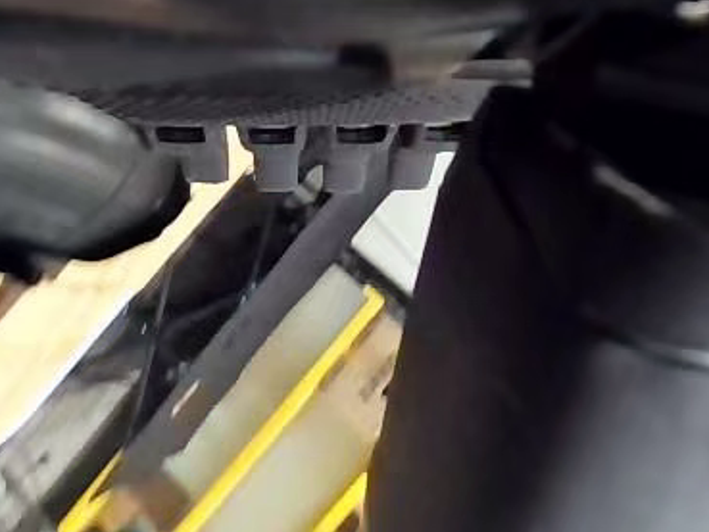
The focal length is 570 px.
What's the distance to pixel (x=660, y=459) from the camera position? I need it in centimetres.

It's 4.7 centimetres away.

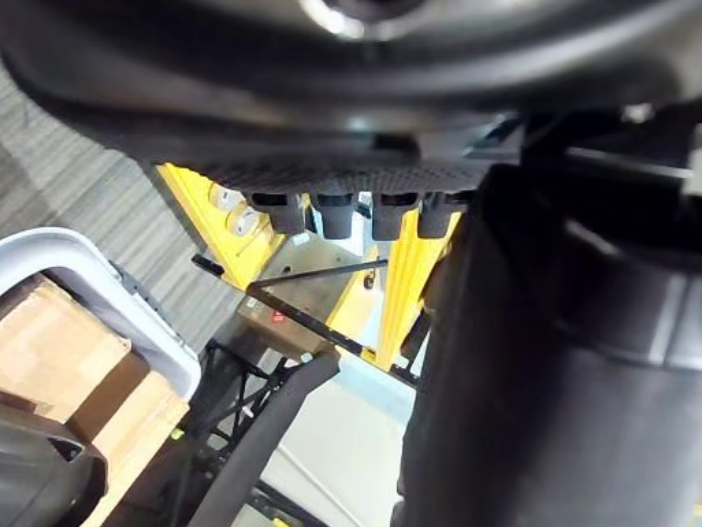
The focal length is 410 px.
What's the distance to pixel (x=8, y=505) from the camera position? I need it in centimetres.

It's 36.7 centimetres away.

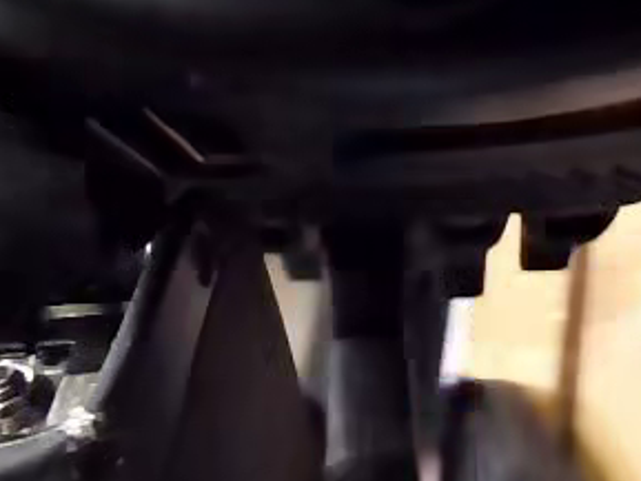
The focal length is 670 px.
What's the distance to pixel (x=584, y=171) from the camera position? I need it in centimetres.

It's 7.0 centimetres away.

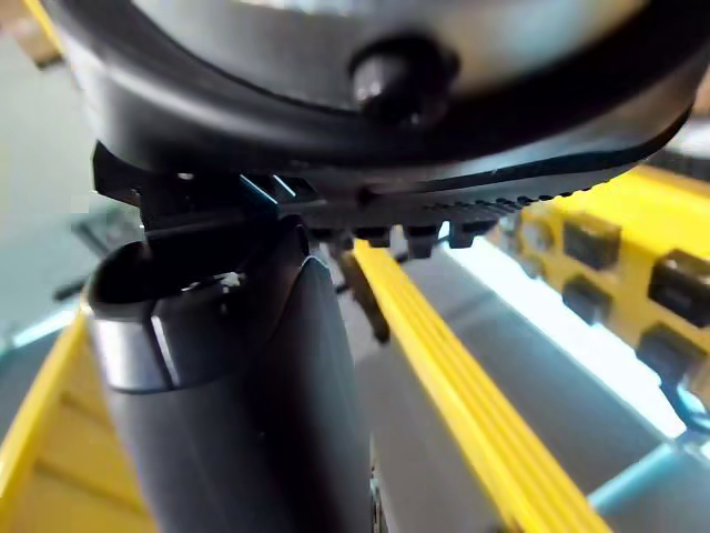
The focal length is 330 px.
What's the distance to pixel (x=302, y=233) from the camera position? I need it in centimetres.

It's 7.6 centimetres away.

